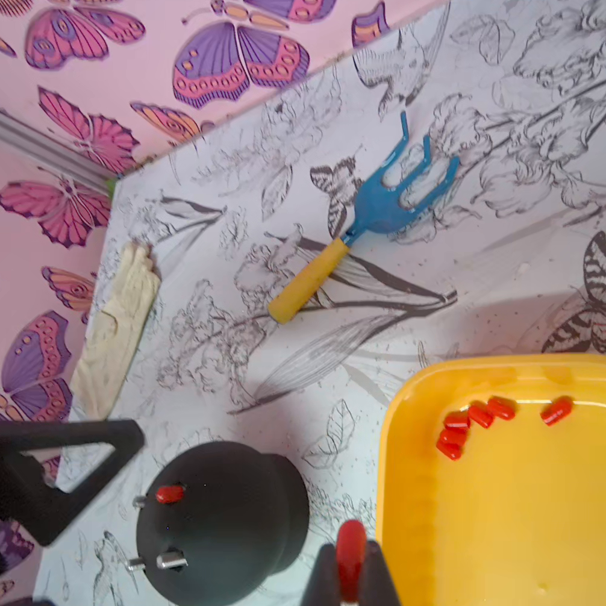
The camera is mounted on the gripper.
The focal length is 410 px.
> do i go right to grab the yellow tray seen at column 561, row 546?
Yes
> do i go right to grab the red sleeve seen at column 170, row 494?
No
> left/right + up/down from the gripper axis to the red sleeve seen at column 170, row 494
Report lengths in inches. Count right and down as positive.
[-5.0, 5.3]
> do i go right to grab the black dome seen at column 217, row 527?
No
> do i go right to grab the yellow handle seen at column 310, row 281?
No
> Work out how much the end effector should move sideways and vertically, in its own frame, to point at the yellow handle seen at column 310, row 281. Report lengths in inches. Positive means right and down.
[-1.5, 1.7]
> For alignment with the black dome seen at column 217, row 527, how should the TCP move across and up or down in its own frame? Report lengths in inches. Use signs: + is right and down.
[-3.7, 6.0]
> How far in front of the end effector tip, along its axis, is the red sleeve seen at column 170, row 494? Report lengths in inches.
5.8
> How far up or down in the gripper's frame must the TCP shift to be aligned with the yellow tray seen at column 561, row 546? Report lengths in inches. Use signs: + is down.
5.1
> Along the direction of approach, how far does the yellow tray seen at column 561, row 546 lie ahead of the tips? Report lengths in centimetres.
10.8
